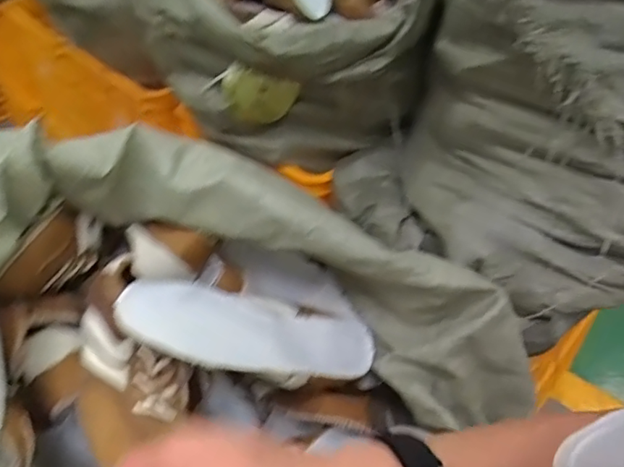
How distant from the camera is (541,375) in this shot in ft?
3.545

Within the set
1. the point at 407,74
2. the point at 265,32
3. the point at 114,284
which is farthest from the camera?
the point at 407,74

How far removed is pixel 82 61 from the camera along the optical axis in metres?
1.348

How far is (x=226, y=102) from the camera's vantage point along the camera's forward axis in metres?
0.903

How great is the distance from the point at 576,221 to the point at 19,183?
0.634 m

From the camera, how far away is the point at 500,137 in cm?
75.4

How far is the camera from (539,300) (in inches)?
29.87

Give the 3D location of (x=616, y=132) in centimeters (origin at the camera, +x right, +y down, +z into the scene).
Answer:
(33.6, -11.1, 61.2)

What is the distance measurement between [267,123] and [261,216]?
1.373 feet

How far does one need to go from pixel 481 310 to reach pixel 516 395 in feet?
0.351

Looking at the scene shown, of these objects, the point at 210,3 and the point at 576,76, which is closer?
the point at 576,76

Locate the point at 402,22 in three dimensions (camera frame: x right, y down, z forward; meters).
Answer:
(0.135, -0.317, 0.832)

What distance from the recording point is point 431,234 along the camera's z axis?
85.7cm

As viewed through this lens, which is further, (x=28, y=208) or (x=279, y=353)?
(x=279, y=353)

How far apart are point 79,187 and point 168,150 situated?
9.1 centimetres

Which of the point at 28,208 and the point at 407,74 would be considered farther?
the point at 407,74

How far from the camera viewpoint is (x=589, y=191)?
2.265 ft

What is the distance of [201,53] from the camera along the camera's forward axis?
882 millimetres

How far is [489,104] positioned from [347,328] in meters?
0.367

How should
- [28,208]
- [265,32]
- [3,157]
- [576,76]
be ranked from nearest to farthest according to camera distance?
[3,157]
[28,208]
[576,76]
[265,32]

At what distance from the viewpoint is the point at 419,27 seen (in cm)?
80.9

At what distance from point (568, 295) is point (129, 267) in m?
0.568

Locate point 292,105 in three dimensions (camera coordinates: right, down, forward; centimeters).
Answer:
(-3.2, -20.9, 90.2)
